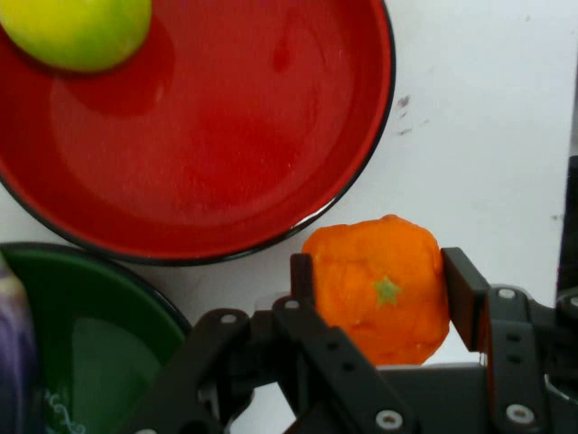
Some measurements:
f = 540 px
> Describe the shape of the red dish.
The red dish is round with a raised rim.
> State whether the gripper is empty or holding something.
Holding something
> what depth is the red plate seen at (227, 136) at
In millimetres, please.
The camera is 328mm from the red plate seen at (227, 136).
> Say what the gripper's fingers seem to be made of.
Black plastic with metal screws
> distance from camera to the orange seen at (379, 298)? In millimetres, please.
That's 177mm.
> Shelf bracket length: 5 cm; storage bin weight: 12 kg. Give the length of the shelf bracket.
The shelf bracket is 5 cm long.
